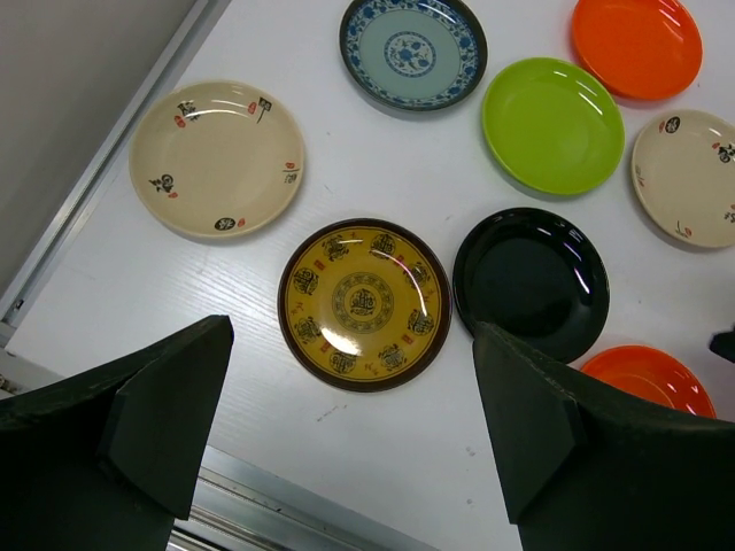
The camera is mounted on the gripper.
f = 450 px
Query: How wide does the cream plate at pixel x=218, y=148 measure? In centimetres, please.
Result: around 15.1 cm
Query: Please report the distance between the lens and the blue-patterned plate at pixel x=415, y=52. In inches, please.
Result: around 18.1 in
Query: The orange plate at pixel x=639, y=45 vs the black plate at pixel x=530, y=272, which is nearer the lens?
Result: the black plate
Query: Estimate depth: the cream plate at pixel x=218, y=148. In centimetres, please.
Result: around 41.3 cm
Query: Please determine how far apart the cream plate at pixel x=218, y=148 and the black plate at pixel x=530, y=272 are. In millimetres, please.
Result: around 312 mm
